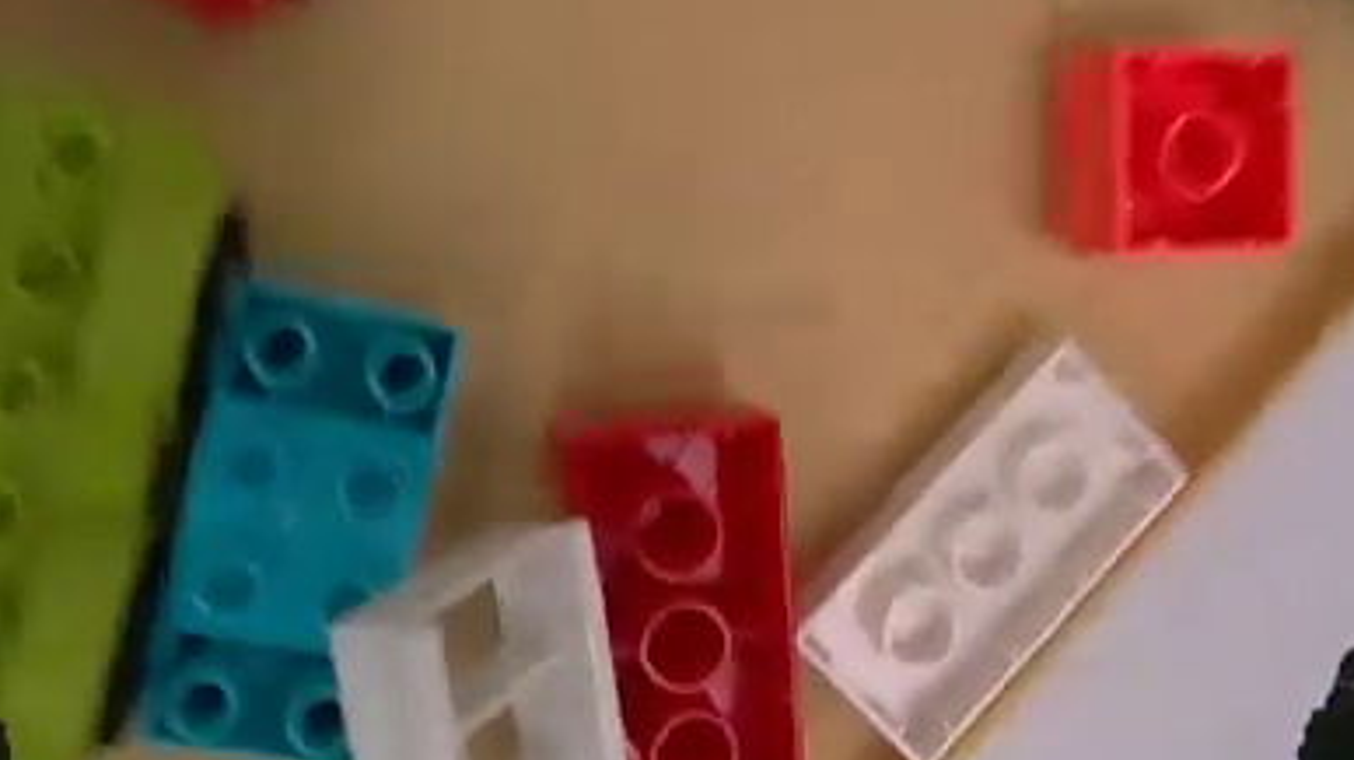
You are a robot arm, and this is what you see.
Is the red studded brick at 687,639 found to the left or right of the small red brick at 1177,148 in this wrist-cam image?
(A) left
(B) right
A
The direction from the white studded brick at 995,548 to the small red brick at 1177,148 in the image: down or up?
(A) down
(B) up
B
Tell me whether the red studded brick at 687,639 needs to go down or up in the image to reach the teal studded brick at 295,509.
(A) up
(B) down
A
